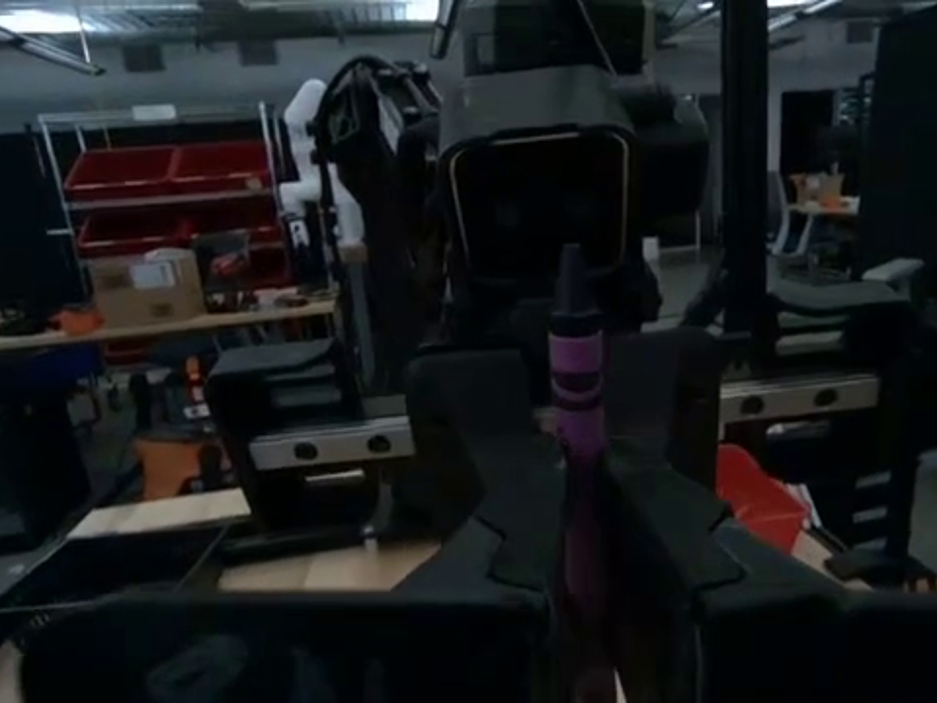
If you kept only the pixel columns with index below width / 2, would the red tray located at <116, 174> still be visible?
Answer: Yes
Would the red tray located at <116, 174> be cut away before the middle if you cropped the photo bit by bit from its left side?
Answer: Yes
